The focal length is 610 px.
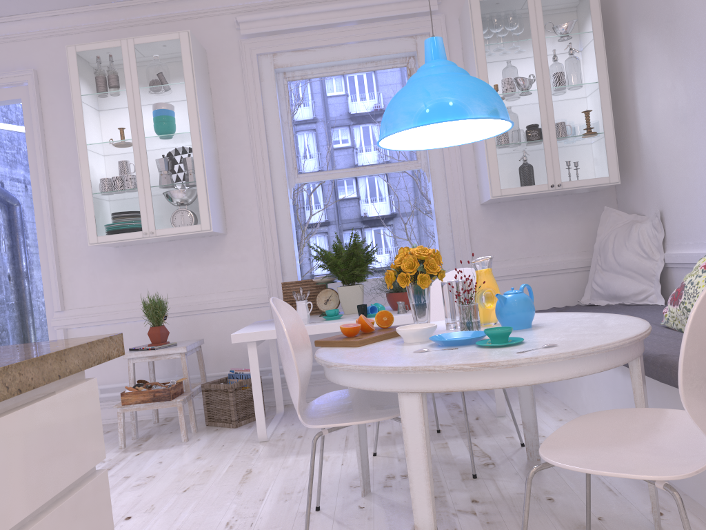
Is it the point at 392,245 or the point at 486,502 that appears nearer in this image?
the point at 486,502

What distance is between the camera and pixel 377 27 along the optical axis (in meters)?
4.29

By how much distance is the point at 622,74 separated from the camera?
3947 mm

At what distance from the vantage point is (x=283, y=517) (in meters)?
2.32

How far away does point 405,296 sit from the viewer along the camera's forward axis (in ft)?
11.7

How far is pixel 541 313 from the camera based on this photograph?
2561 mm

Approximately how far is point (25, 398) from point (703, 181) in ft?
10.7

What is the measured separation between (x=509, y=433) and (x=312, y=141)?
2496mm

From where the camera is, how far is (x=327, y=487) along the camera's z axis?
258 cm

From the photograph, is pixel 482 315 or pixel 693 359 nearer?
pixel 693 359

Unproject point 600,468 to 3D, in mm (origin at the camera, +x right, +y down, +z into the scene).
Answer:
(513, 421, 1268)

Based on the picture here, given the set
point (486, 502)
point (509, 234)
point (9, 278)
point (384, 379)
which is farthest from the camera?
point (9, 278)

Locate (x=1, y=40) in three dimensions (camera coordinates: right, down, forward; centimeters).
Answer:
(-251, -161, 438)

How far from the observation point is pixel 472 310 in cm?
216

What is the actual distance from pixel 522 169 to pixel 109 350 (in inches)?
127

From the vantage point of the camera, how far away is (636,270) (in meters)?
3.72

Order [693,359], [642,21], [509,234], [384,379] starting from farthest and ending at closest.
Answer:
[509,234], [642,21], [384,379], [693,359]

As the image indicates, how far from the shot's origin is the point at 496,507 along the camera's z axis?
2193 mm

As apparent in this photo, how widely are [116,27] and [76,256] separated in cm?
165

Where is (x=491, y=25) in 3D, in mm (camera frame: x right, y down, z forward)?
(882, -1521, 3882)

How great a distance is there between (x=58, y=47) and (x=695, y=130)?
4.15 m

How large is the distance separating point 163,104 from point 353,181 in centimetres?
390

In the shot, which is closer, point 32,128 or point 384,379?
point 384,379
